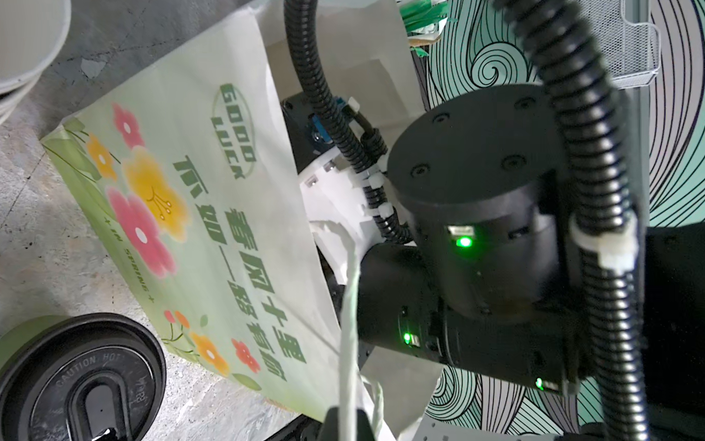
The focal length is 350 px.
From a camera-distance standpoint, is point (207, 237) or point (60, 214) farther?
point (60, 214)

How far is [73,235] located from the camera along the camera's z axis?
281mm

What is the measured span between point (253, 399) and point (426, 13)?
0.472 metres

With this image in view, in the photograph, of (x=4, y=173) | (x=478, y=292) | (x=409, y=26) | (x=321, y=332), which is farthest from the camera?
(x=409, y=26)

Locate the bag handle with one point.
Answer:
[350,312]

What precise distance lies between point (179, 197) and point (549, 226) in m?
0.160

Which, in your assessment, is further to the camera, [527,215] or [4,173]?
[4,173]

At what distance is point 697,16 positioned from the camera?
0.548 meters

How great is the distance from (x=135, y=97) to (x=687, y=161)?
744mm

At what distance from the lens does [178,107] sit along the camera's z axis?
5.33 inches

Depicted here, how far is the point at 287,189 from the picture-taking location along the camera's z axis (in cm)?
12.4

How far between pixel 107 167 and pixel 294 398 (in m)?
0.173

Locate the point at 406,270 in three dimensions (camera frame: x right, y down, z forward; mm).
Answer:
(27, 24, 180)

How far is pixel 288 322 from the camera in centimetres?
15.7

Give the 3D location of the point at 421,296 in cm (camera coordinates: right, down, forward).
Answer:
(3.3, 3.5, 17.0)

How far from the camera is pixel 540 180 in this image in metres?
0.095

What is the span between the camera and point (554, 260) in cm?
10.7

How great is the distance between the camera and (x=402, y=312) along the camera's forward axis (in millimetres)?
173
